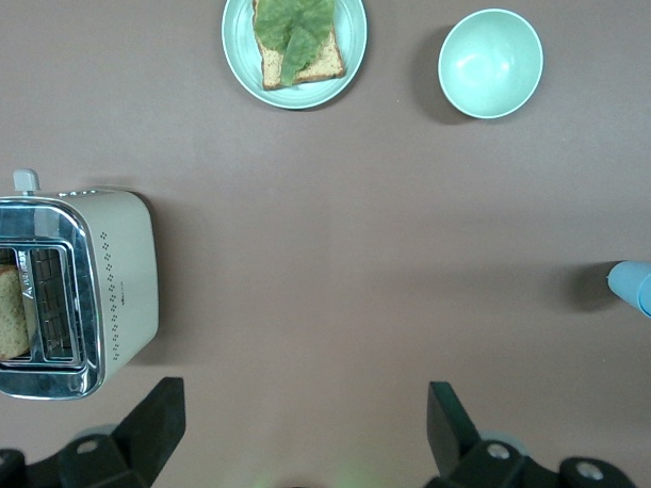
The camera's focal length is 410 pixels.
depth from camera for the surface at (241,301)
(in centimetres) 66.3
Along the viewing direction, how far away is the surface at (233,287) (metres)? 0.659
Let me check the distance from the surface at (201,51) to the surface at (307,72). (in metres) 0.159
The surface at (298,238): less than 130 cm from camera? Yes
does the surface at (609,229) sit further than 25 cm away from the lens Yes
